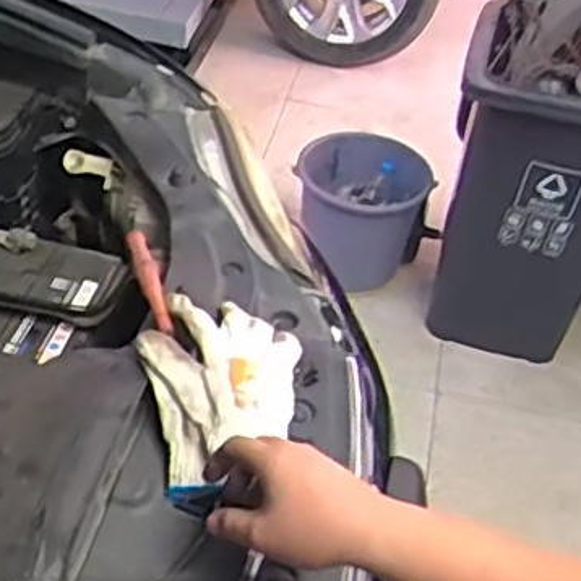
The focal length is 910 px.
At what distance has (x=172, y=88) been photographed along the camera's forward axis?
1193mm

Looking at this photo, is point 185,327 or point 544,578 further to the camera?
point 185,327

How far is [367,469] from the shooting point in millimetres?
1098

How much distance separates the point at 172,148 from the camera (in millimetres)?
1076

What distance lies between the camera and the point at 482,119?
2.214m

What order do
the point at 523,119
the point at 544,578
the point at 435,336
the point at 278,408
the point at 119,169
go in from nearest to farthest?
the point at 544,578 < the point at 278,408 < the point at 119,169 < the point at 523,119 < the point at 435,336

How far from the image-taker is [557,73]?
2.491 m

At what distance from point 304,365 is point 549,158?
1690 mm

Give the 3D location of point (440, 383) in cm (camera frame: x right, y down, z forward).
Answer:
(42.5, 26.5, 260.4)

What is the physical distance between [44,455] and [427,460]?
1825mm

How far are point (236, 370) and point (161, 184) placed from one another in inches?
13.36

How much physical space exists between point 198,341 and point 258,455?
0.203 metres

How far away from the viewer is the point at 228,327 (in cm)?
83.5

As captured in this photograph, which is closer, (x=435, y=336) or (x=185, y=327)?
(x=185, y=327)

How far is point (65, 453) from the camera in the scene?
72.4cm

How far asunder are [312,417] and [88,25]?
623 mm

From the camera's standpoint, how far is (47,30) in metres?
1.163

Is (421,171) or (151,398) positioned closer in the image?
(151,398)

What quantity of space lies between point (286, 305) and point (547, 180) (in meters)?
1.600

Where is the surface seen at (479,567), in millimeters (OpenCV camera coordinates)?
(112, 164, 540)

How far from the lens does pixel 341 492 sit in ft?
1.948

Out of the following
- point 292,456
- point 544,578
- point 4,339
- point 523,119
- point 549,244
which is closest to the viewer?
point 544,578

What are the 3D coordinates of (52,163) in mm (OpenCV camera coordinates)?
(-323, -173, 1240)
